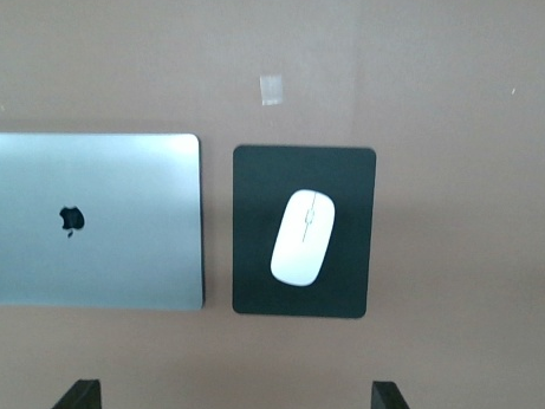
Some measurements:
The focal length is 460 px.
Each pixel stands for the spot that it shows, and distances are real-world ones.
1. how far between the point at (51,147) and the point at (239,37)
25.1cm
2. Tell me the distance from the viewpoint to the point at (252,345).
57.2cm
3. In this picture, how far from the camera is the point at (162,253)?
54.7cm
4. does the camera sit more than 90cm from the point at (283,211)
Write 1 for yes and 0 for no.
0
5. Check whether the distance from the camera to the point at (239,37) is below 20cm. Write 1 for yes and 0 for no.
0
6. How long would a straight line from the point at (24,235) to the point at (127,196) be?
14.1cm
